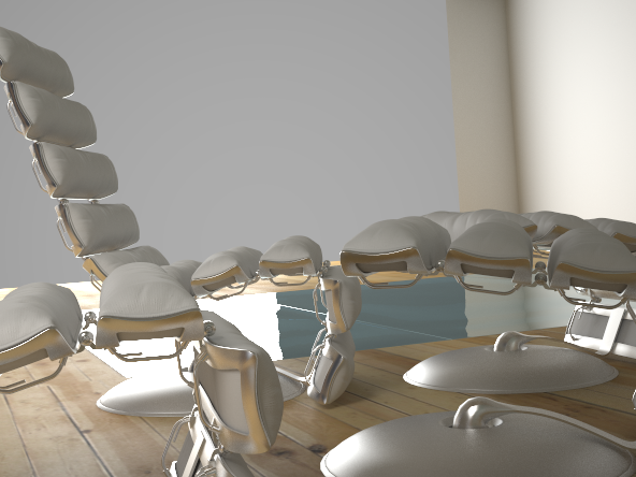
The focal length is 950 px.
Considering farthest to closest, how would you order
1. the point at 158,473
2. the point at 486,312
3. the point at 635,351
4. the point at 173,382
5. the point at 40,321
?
the point at 486,312 → the point at 635,351 → the point at 173,382 → the point at 158,473 → the point at 40,321

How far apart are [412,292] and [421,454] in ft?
11.4

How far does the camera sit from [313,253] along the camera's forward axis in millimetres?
2365

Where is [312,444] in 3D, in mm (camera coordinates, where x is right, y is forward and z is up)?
(-13, 1909, -407)

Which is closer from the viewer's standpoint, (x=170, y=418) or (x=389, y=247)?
(x=389, y=247)

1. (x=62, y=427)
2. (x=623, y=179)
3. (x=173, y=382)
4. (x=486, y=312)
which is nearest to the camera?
(x=62, y=427)

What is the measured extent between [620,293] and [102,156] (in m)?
1.60

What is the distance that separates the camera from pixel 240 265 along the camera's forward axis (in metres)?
2.23

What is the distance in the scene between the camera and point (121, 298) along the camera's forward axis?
3.68 ft

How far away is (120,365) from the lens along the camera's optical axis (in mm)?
3073

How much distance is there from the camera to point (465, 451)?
5.21ft

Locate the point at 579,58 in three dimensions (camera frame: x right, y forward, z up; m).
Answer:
(2.25, 8.32, 1.56)

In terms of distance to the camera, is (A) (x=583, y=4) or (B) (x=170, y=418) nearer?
(B) (x=170, y=418)

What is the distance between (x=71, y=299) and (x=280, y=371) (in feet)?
3.42

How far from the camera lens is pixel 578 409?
6.88 feet

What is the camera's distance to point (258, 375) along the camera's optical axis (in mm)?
1143

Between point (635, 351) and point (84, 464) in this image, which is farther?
point (635, 351)

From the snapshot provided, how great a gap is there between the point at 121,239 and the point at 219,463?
141cm

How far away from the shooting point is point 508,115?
30.4ft

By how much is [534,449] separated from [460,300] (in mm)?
2951

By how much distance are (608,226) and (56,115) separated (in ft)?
4.58

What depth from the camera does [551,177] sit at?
8.82 meters

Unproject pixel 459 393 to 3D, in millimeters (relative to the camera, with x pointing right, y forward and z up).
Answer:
(338, 2335, -373)
